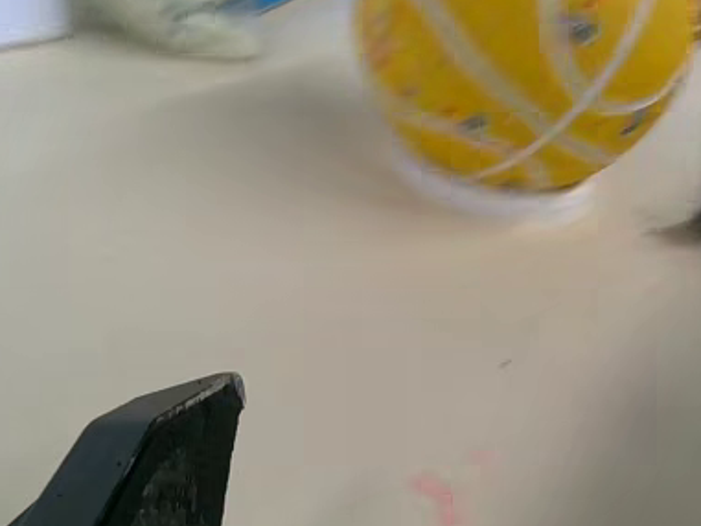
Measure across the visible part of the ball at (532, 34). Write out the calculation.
True size ≈ 15.0 cm
Edge pixels: (357, 34), (692, 34)
Size in the image = 692 - 357 = 335 px
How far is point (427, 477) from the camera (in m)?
0.222
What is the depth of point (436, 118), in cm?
33.0
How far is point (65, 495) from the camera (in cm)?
6.4
